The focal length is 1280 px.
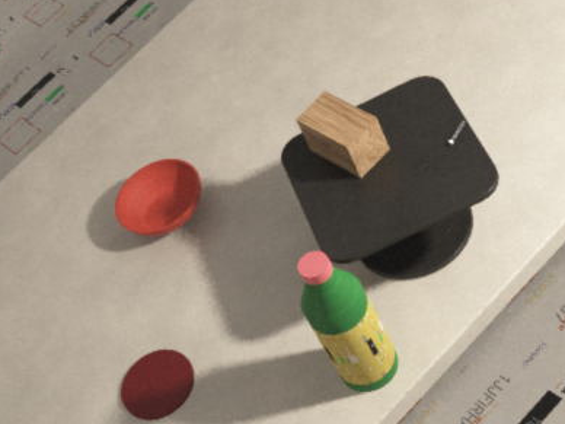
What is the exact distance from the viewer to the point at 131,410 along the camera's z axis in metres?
1.410

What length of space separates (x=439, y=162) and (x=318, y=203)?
13.1 centimetres

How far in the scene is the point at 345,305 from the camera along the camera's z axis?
4.031 feet

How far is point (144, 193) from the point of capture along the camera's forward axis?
5.247 feet

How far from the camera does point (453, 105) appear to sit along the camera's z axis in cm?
136.9

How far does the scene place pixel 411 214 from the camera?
1.298 m

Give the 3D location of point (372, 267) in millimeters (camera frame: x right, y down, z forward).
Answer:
(98, 61, 1416)

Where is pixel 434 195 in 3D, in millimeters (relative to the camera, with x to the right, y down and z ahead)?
(153, -16, 1303)

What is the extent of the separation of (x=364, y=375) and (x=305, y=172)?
0.229 meters

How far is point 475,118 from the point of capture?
150.8 centimetres

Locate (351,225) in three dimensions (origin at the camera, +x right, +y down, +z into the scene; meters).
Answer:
(0.070, 0.013, 1.316)

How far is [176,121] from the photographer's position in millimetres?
1679

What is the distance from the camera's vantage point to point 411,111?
138.5 cm

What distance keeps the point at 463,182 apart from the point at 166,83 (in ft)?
1.861

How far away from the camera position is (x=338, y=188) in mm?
1352
